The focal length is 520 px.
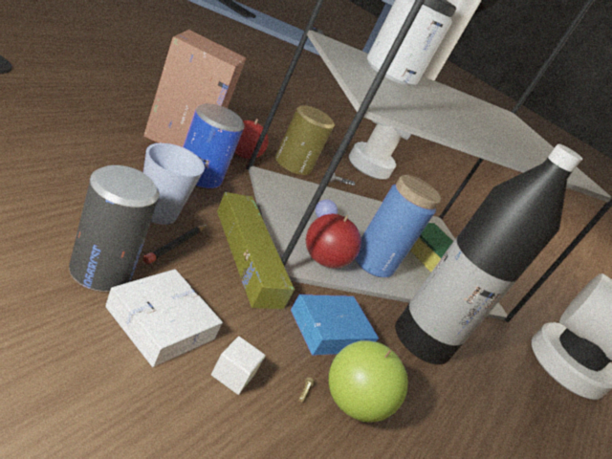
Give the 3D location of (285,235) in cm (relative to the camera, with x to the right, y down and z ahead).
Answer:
(-3.1, 0.9, 77.6)

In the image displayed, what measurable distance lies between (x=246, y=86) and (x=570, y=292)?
2.771ft

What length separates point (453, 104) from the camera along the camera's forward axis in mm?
792

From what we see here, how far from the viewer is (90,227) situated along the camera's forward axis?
507mm

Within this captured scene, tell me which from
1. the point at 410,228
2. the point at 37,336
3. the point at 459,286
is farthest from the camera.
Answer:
the point at 410,228

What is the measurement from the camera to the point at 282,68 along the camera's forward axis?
1.475 m

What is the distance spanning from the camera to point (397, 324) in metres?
0.718

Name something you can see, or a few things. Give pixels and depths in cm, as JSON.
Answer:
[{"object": "box", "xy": [191, 85], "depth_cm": 79.4}, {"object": "can", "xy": [213, 142], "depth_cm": 74.8}]

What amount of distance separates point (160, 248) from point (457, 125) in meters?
0.416

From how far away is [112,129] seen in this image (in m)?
0.822

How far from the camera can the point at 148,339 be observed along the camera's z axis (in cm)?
49.9

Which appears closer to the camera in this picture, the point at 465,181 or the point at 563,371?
the point at 563,371

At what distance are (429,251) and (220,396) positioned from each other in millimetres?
482

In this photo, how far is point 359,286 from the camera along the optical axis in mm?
751

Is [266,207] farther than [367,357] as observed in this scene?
Yes

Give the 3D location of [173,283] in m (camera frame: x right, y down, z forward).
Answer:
(-0.143, 0.059, 0.565)

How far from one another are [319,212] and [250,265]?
22.6 centimetres

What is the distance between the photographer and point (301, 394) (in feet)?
1.797
